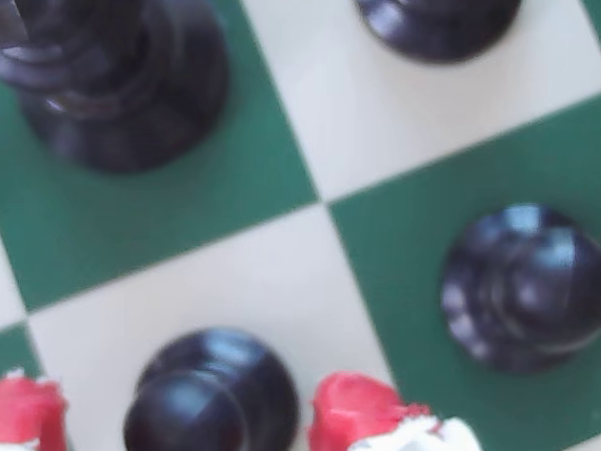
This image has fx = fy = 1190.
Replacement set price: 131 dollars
### Checking: how far is the surface at (270, 312) from my camera right now?
136 mm

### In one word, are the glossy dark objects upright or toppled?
Upright

### From this vantage point, how far off is the surface at (107, 156)?
136 mm

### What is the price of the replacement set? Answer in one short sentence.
The replacement set costs 131 dollars.

### How far is the surface at (519, 79) from where the picture was taken?
137 mm

### What distance separates the black pawn at (210, 411) from the camera?
115 mm

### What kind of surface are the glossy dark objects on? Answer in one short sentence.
They are on a green and white checkered board.

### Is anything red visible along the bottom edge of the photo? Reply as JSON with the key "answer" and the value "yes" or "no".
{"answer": "yes"}

